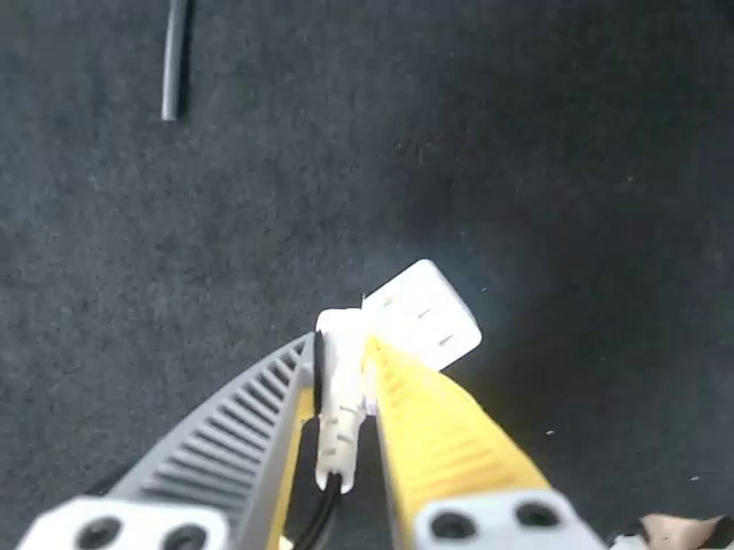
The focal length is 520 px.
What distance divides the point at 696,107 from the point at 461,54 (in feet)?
0.26

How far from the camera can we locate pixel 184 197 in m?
0.17

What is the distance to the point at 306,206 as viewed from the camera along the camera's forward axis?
168 millimetres

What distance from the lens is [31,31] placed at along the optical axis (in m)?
0.15

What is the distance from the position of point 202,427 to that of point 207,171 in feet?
0.31

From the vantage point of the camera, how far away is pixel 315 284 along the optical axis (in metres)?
0.18

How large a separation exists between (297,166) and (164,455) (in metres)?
0.10

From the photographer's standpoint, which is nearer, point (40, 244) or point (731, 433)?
point (40, 244)

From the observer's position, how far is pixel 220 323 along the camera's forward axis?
181 millimetres

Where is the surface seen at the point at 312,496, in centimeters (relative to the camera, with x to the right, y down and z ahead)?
(-1.6, 8.8, 20.3)

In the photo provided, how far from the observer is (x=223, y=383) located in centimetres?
18.9

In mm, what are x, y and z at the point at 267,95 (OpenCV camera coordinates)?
(-26, -52, 156)

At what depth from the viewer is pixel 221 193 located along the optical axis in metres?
0.17

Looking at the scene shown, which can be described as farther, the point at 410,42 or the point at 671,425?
the point at 671,425

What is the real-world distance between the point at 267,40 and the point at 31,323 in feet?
0.40

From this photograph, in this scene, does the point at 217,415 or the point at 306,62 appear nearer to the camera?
the point at 217,415

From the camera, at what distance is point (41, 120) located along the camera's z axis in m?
0.16

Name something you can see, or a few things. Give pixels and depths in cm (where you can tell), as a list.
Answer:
- white two-prong plug (338, 413): 12.7 cm
- white outlet socket (424, 316)
